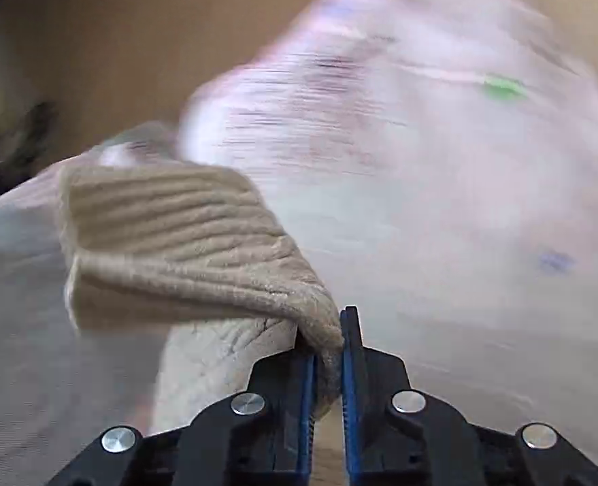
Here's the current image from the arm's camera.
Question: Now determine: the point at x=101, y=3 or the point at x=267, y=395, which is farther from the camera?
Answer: The point at x=101, y=3 lies farther out.

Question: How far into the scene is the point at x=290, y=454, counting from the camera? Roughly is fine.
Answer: Depth: 7 cm.

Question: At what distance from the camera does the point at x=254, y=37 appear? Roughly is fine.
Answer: 43 cm or so.

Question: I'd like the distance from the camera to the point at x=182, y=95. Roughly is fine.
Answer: The camera is 47 cm from the point at x=182, y=95.

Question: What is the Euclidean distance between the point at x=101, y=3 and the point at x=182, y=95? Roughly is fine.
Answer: It comes to 18 cm.

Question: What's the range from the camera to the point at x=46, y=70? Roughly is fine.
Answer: Approximately 48 cm.

